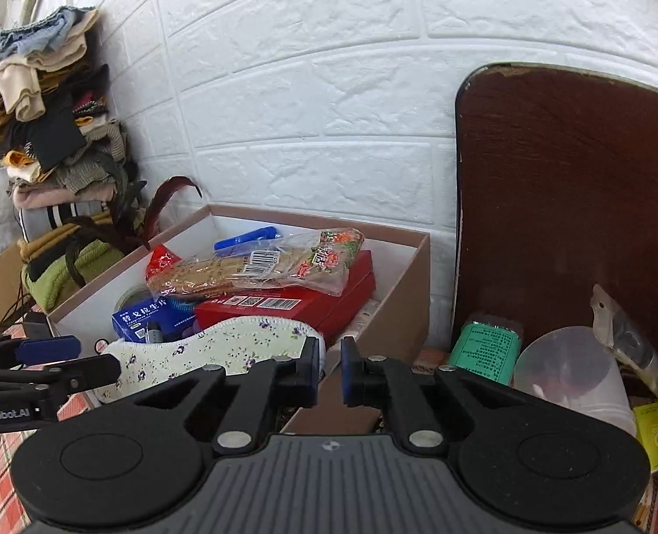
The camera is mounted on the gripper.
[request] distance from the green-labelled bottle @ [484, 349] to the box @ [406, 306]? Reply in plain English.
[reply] The green-labelled bottle @ [484, 349] and the box @ [406, 306] sit about 7 cm from each other.
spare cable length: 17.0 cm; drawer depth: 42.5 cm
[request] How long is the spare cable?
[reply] The spare cable is 17.0 cm long.
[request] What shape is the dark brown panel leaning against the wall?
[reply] It looks like a rectangle with rounded upper corners.
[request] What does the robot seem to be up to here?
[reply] It seems to be reaching toward an open box of assorted items, perhaps to pick something out or put something in.
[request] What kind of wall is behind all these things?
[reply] It is a white wall with a textured brick pattern.
